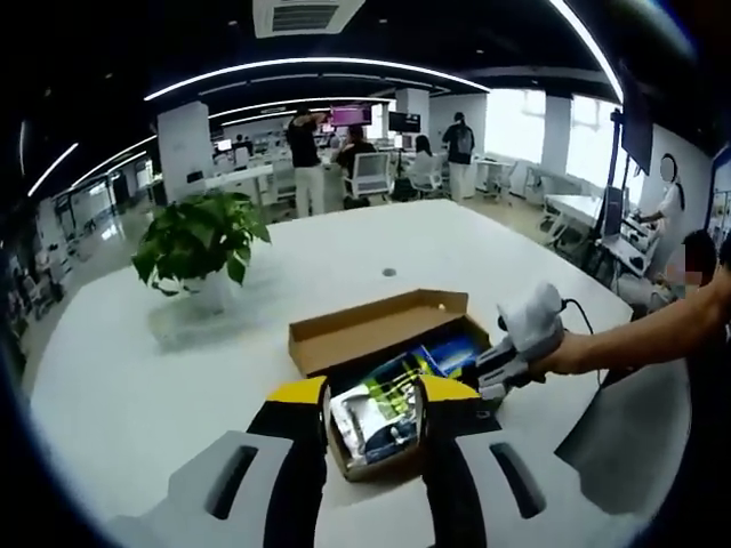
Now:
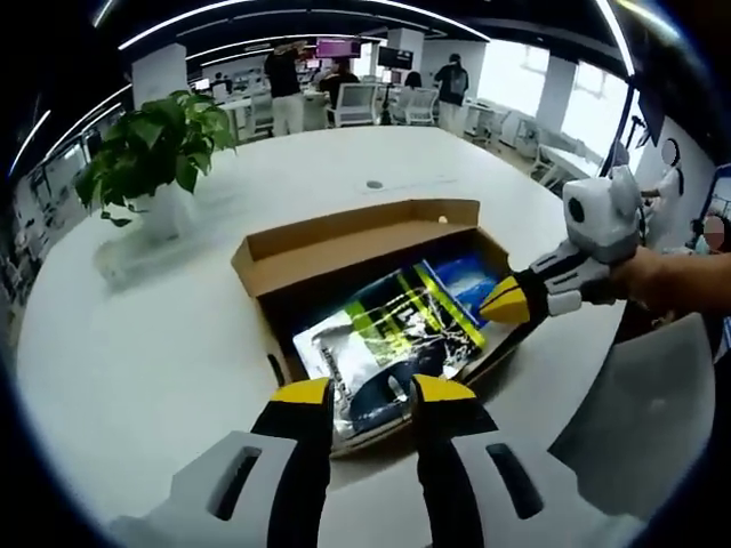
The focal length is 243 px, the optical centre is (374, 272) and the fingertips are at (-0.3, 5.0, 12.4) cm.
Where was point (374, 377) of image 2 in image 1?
[382, 428]
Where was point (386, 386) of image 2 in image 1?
[390, 434]
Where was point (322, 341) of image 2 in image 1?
[348, 404]
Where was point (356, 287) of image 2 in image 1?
[373, 366]
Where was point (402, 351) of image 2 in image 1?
[402, 411]
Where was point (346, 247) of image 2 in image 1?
[367, 334]
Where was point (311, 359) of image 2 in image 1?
[340, 415]
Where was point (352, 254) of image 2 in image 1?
[371, 342]
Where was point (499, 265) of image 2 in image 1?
[483, 342]
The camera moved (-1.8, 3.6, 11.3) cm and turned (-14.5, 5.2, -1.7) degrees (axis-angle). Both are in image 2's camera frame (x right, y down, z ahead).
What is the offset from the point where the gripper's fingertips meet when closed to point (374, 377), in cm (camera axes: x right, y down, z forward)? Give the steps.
Match in image 1: (382, 428)
Lens distortion: too large to triangulate
Depth by eye ≈ 20.6 cm
Right of the camera ≈ 0.0 cm
Down from the camera ≈ 9.6 cm
Offset = (right, down, depth) − fingertips = (0.0, 9.6, 20.6) − (-0.3, 5.0, 12.4) = (0.3, 4.6, 8.2) cm
Is that point where the fingertips would close? no
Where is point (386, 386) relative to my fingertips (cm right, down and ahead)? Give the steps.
Match in image 1: (390, 434)
Lens distortion: too large to triangulate
Depth by eye ≈ 20.0 cm
Right of the camera ≈ 1.1 cm
Down from the camera ≈ 10.2 cm
Offset = (right, down, depth) − fingertips = (1.1, 10.2, 20.0) − (-0.3, 5.0, 12.4) = (1.4, 5.2, 7.6) cm
Is that point where the fingertips would close? no
